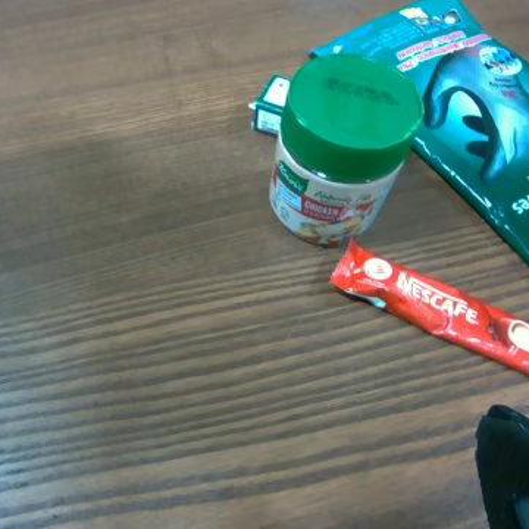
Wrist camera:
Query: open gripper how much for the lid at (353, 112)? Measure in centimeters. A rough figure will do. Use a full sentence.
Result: The true width of the lid at (353, 112) is 6 centimeters.
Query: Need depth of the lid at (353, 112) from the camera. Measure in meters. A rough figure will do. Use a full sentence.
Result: In this image, the depth of the lid at (353, 112) is roughly 0.22 meters.
